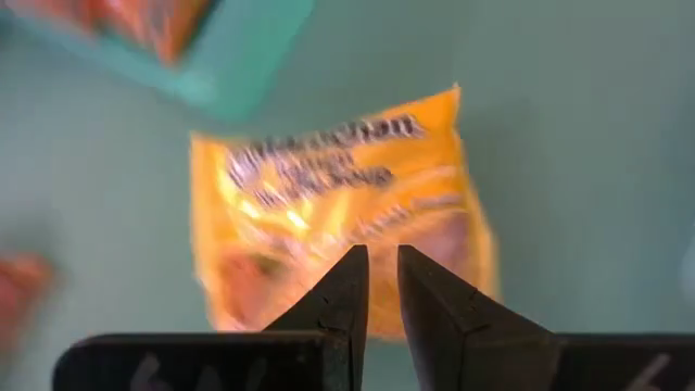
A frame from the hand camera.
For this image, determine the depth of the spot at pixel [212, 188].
Somewhere near 17.2 centimetres.
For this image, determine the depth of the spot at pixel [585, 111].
Somewhere near 17.7 centimetres.
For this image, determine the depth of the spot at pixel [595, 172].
Somewhere near 17.1 centimetres.
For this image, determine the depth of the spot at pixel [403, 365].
Somewhere near 17.3 centimetres.
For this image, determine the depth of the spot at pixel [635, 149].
Somewhere near 16.9 centimetres.
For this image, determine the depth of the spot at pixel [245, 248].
Somewhere near 16.2 centimetres.
